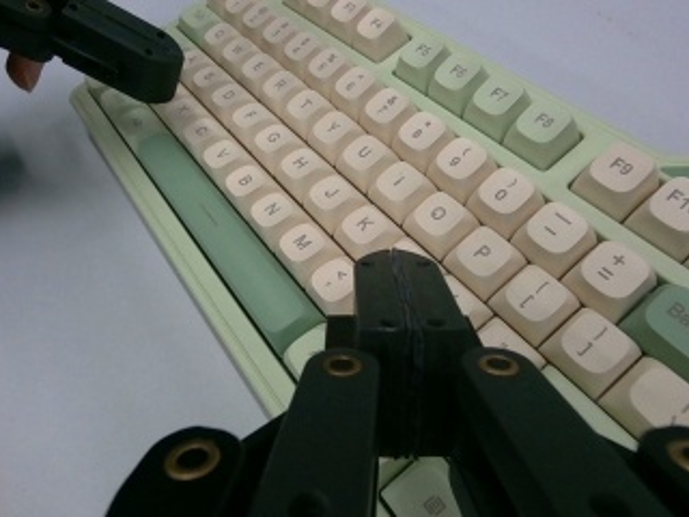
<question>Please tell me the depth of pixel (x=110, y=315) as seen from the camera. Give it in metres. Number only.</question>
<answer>0.189</answer>
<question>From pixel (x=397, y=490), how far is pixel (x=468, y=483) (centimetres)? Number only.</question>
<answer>4.9</answer>
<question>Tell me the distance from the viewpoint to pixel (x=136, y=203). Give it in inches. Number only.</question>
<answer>7.5</answer>
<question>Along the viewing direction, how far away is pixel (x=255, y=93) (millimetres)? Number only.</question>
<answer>204</answer>
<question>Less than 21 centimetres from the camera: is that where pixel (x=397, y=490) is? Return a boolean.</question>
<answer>True</answer>
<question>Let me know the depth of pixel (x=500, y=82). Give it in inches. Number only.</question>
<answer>6.3</answer>
